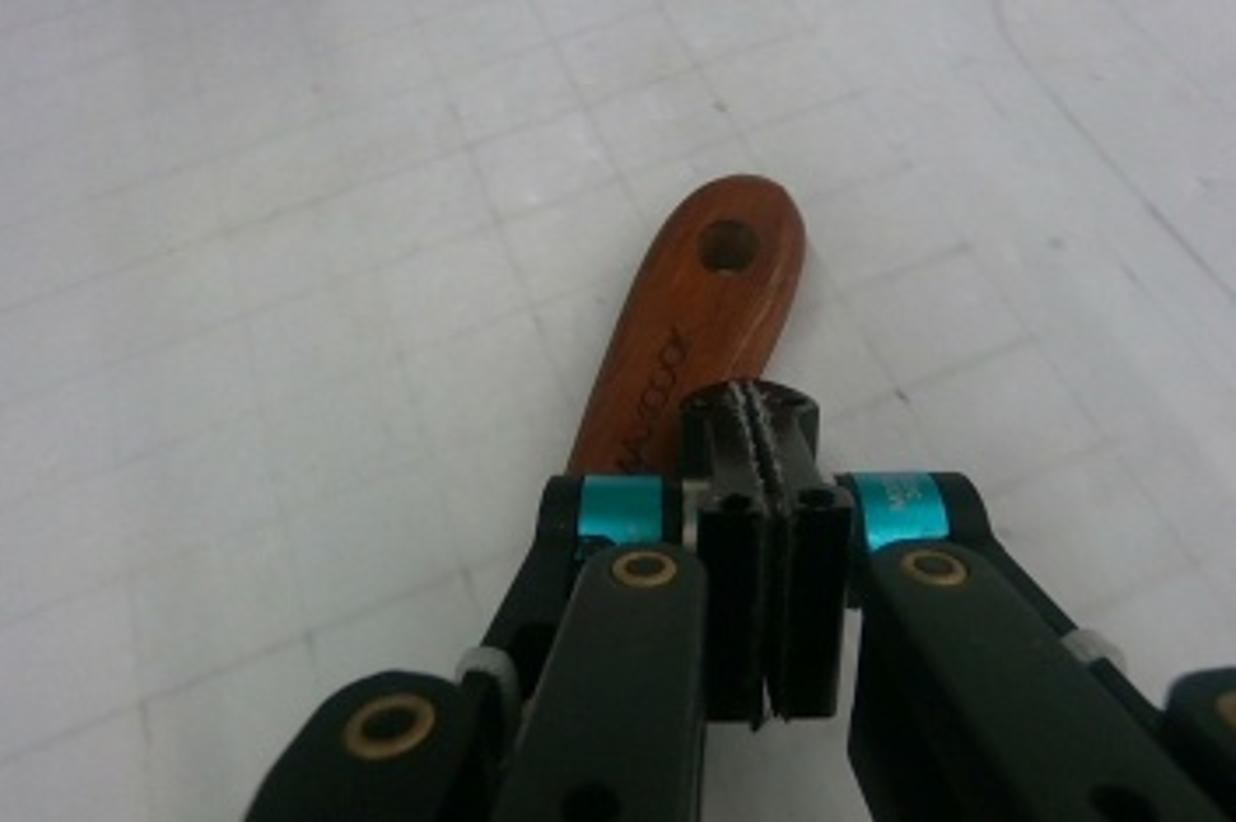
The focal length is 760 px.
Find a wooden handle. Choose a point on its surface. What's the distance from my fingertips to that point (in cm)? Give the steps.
Where the fingertips would meet: at (721, 476), depth ~ 11.2 cm
Wooden handle: at (702, 323), depth ~ 10.0 cm
Ahead = object depth - fingertip depth = 10.0 - 11.2 = -1.2 cm
Right of the fingertips ~ -0.3 cm
Down from the fingertips ~ -2.1 cm
Total distance = sqrt(ahead**2 + right**2 + down**2) = sqrt((-1.2)**2 + (-0.3)**2 + (-2.1)**2) = 2.4 cm
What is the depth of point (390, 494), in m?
0.116
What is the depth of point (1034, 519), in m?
0.105
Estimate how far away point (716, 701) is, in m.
0.076
